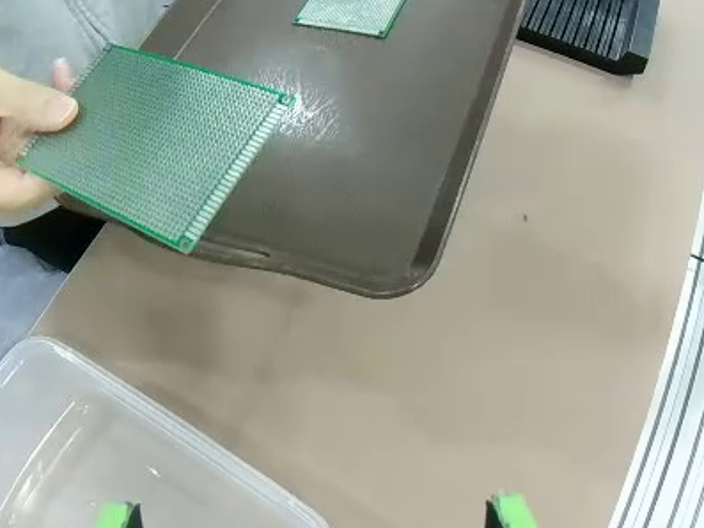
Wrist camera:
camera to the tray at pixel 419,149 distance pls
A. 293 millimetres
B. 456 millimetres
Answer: B.
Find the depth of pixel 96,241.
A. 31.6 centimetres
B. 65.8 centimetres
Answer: B.
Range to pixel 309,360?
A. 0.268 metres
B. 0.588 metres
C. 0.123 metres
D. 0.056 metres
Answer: B.
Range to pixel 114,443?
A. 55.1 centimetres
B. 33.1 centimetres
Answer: A.
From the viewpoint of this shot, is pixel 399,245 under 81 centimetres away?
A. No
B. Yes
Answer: B.
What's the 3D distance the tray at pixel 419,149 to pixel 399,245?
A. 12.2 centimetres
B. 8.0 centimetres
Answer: B.
